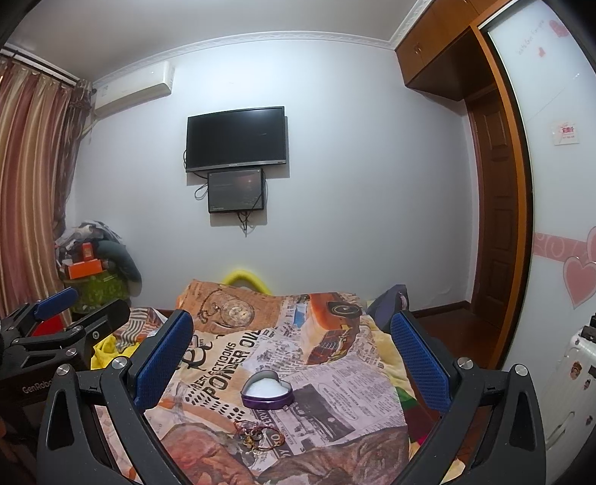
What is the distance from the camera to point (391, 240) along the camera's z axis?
1.71m

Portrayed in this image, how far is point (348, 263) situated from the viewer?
67.12 inches

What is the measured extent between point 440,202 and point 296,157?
1244mm

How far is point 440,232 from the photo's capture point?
5.672 ft

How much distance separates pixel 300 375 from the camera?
18.70 inches

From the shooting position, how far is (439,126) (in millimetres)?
1617

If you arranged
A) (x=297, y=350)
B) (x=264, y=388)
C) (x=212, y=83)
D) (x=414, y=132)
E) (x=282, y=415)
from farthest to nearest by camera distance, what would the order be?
1. (x=414, y=132)
2. (x=212, y=83)
3. (x=297, y=350)
4. (x=264, y=388)
5. (x=282, y=415)

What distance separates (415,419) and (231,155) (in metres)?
1.65

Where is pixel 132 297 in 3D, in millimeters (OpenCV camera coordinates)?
(-1435, 472, 1635)

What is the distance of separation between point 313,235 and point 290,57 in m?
1.48

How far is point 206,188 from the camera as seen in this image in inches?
62.17

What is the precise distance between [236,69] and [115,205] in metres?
1.51

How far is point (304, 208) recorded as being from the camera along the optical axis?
1638mm

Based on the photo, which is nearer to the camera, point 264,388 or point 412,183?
point 264,388

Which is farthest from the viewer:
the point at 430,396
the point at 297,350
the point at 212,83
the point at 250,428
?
the point at 212,83

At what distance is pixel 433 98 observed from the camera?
1.58 metres

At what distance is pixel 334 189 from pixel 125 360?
1.66 meters

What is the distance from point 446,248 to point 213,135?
6.831 ft

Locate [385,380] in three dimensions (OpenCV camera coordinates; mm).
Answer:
(198, 305, 430)

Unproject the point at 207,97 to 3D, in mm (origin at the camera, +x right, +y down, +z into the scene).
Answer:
(-699, -1140, 1486)

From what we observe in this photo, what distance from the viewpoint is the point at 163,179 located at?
60.81 inches

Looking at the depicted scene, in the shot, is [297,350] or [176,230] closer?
[297,350]

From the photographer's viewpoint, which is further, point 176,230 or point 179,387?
point 176,230
